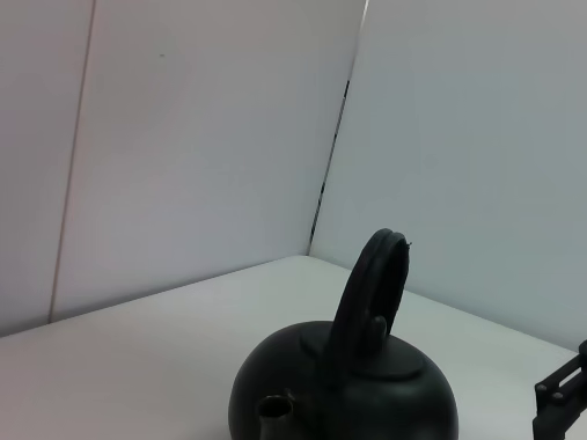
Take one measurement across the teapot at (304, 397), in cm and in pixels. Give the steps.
Actual size ≈ 12.3 cm
Endpoints: (229, 420), (430, 360)
Size in the image = sqrt((430 - 229)^2 + (420 - 360)^2) = 210 px
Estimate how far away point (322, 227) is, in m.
0.90
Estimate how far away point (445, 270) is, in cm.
85.5
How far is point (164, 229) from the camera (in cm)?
64.1
